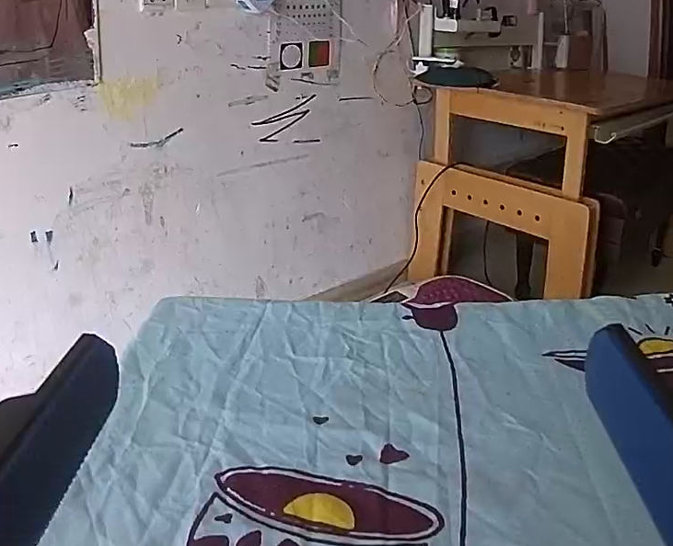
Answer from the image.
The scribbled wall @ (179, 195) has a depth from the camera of 1.39 m.
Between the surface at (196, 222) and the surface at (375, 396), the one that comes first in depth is the surface at (375, 396).
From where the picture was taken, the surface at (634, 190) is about 1.54 m away.
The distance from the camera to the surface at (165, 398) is 0.32 m.
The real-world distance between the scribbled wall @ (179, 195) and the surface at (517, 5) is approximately 1.53 m.
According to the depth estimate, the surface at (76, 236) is 1.25 m from the camera.
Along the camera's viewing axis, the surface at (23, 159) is 1.10 m out.
